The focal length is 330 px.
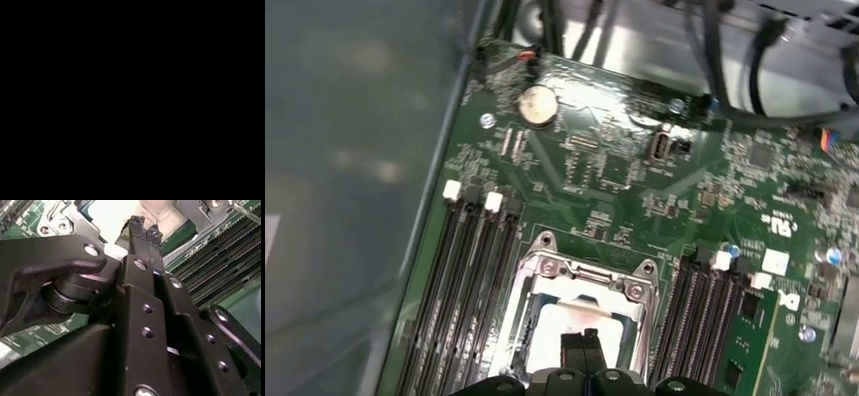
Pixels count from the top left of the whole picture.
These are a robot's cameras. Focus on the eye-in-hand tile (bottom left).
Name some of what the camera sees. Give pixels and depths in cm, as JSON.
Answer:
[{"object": "cpu", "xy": [121, 202], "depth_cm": 16.7}]

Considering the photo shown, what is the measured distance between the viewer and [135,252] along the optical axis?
134 millimetres

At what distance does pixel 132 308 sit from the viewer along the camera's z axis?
90 mm

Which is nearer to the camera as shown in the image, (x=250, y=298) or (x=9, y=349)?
(x=250, y=298)

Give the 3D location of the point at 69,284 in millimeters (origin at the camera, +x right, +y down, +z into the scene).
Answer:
(-20, -4, 104)

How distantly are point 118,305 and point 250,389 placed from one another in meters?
0.05

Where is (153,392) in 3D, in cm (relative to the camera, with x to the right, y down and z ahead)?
(0.5, 1.9, 6.8)

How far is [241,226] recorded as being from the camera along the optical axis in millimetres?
180

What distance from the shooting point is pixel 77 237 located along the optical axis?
0.371 ft

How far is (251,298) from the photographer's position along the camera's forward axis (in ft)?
0.69

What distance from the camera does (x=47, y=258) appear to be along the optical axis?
9.5cm

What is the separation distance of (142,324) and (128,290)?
0.01 meters

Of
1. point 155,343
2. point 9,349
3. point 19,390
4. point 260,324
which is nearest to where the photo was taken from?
point 19,390

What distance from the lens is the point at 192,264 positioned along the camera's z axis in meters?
0.20

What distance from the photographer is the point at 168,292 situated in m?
0.12

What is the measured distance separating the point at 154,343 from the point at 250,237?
128 mm

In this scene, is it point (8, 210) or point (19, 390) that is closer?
point (19, 390)

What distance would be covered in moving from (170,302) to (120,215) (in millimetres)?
77
